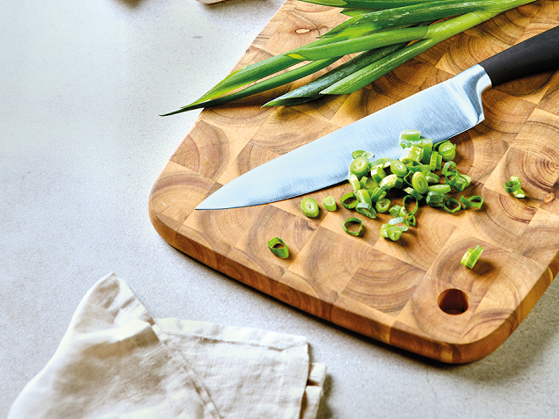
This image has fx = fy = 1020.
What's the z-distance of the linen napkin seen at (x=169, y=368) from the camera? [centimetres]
57.5 centimetres
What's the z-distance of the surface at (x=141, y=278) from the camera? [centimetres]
61.9 centimetres
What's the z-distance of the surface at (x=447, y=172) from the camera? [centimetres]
60.2 centimetres
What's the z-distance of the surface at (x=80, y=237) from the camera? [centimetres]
64.1 centimetres
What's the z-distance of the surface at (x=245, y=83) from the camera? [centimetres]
64.9 centimetres
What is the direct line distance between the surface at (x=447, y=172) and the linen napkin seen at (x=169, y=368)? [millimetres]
198 millimetres
